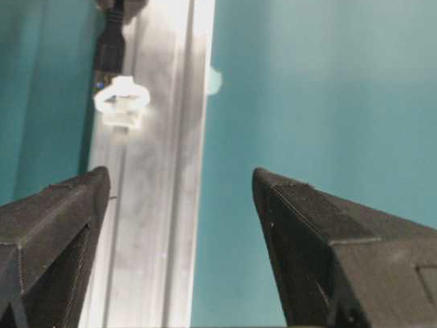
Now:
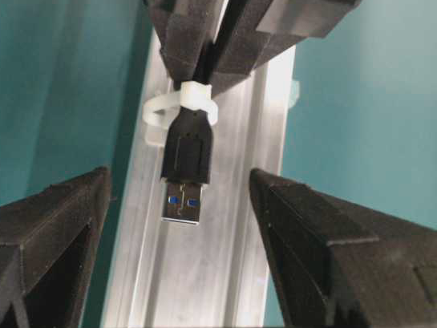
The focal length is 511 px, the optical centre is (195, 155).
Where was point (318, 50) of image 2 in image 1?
[235, 48]
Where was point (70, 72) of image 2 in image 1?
[45, 74]
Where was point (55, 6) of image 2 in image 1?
[31, 24]
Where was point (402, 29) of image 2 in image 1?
[299, 27]
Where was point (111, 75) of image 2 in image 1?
[77, 75]
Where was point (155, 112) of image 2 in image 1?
[106, 101]
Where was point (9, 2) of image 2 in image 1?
out of view
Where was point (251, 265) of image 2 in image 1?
[187, 207]
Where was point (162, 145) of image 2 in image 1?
[116, 123]
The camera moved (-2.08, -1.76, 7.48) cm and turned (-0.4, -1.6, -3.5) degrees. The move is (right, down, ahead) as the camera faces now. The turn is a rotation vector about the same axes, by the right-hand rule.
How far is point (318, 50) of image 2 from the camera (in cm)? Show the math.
In image 1: (235, 48)
Lens distortion: small
With the camera's turn undone = (235, 48) rotated by (0.4, 1.6, 3.5) degrees = (256, 47)
Parallax in x = 256 − 318 = -62 px
Pixels from centre = 256 − 195 = 61 px
Depth = (focal length × move right − pixels from centre × move ahead) / parallax = (511 × (-2.08) − 61 × 7.48) / (-62) = (-1062.88 − 456.28) / (-62) = -1519.16 / (-62) = 24.5 cm
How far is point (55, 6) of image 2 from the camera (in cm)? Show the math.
In image 1: (31, 24)
Lens distortion: small
With the camera's turn undone = (31, 24) rotated by (0.4, 1.6, 3.5) degrees = (55, 12)
Parallax in y = 12 − 6 = 6 px, too small to triangulate
Estimated depth ≈ 23.7 cm
